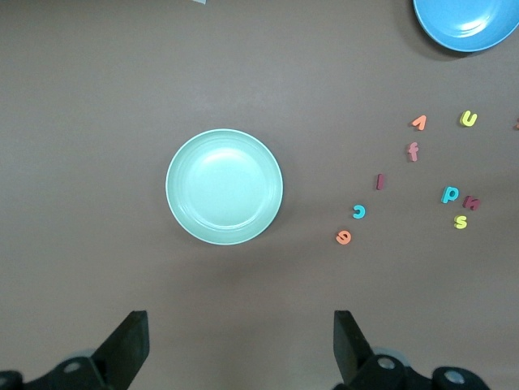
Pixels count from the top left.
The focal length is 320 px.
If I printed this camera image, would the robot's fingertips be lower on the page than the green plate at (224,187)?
Yes.
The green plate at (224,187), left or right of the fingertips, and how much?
Probably 5.6 cm to the left.
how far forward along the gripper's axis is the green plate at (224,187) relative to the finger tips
About 39.1 cm along the axis.
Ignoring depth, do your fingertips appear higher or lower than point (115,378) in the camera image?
The fingertips are higher in the camera image.
